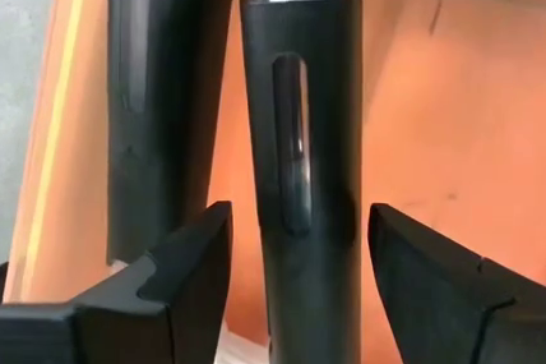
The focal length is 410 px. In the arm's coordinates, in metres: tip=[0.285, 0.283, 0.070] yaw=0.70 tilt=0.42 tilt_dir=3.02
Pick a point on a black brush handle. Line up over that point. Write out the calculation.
Black brush handle: at (296, 111)
Going straight down, the gripper lands at: (308, 225)
Offset right in the picture ≈ 0.001 m
Offset up in the picture ≈ 0.029 m
Picture right, in the arm's axes = (cos(yaw), sin(yaw)) = (cos(0.70), sin(0.70)) = (0.765, 0.644)
Picture up, in the arm's axes = (-sin(yaw), cos(yaw)) = (-0.644, 0.765)
Move = offset right × picture right + offset up × picture up = 0.001 × (0.765, 0.644) + 0.029 × (-0.644, 0.765) = (-0.018, 0.023) m
Goal = tip + move = (0.285, 0.283) + (-0.018, 0.023) = (0.267, 0.306) m
Length of the move = √((-0.018)² + 0.023²) = 0.029 m
Lined up before moving (within 0.02 m)? 0.029 ≥ 0.02, so no
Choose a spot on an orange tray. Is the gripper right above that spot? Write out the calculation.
Orange tray: at (498, 87)
Going straight down, the gripper lands at: (308, 225)
Offset right in the picture ≈ 0.057 m
Offset up in the picture ≈ 0.041 m
Picture right, in the arm's axes = (cos(yaw), sin(yaw)) = (cos(0.70), sin(0.70)) = (0.765, 0.644)
Picture up, in the arm's axes = (-sin(yaw), cos(yaw)) = (-0.644, 0.765)
Move = offset right × picture right + offset up × picture up = 0.057 × (0.765, 0.644) + 0.041 × (-0.644, 0.765) = (0.017, 0.068) m
Goal = tip + move = (0.285, 0.283) + (0.017, 0.068) = (0.302, 0.351) m
Length of the move = √(0.017² + 0.068²) = 0.070 m
Lined up (within 0.02 m)? 0.070 ≥ 0.02, so no
